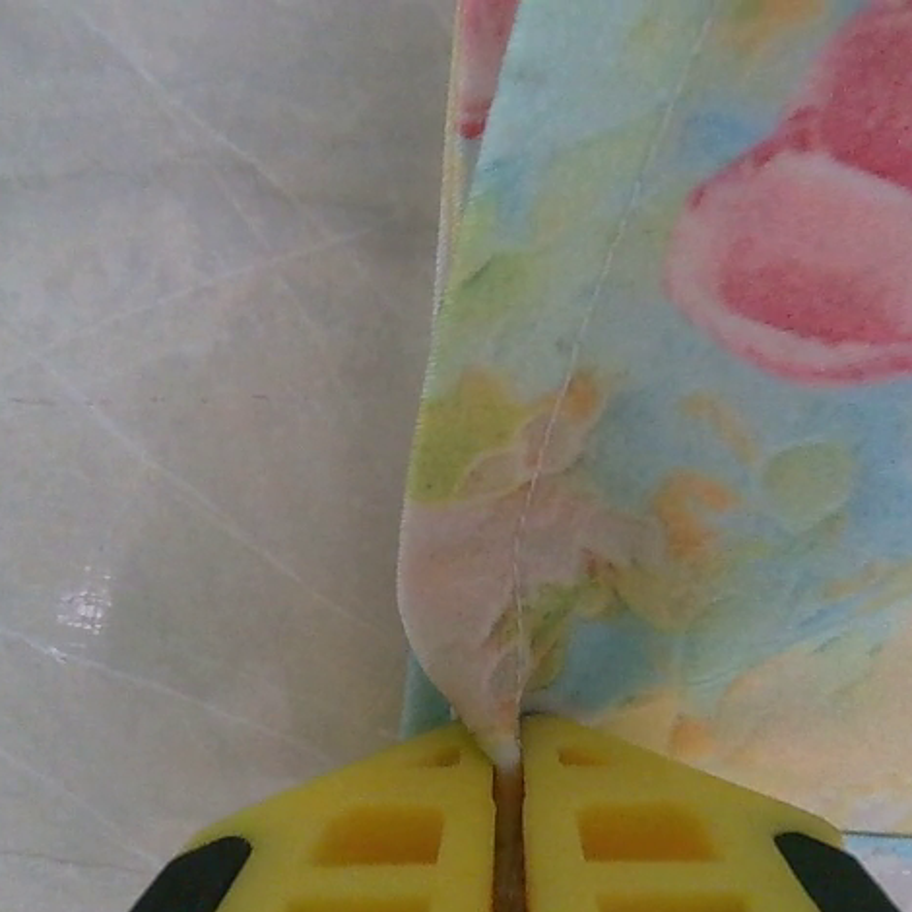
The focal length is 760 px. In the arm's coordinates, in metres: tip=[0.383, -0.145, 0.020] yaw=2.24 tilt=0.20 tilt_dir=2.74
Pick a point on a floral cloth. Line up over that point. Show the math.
Floral cloth: pixel (771, 489)
Going straight down, the gripper lands at: (509, 756)
Gap right in the picture ≈ 0.028 m
Gap up in the picture ≈ 0.034 m
Picture right, in the arm's axes = (cos(yaw), sin(yaw)) = (cos(2.24), sin(2.24)) = (-0.620, 0.784)
Picture up, in the arm's axes = (-sin(yaw), cos(yaw)) = (-0.784, -0.620)
Move = gap right × picture right + gap up × picture up = 0.028 × (-0.620, 0.784) + 0.034 × (-0.784, -0.620) = (-0.044, 0.001) m
Target = tip + move = (0.383, -0.145) + (-0.044, 0.001) = (0.339, -0.144) m
Length of the move = √((-0.044)² + 0.001²) = 0.044 m
Already lined up (within 0.02 m)? 0.044 ≥ 0.02, so no
